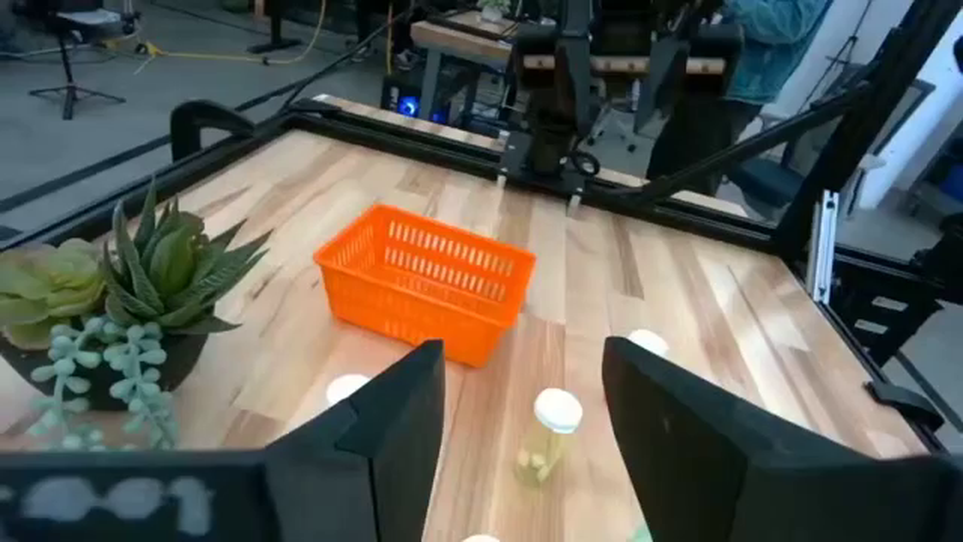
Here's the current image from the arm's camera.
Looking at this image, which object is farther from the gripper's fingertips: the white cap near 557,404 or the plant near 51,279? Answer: The plant
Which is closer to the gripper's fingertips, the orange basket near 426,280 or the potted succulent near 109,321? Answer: The potted succulent
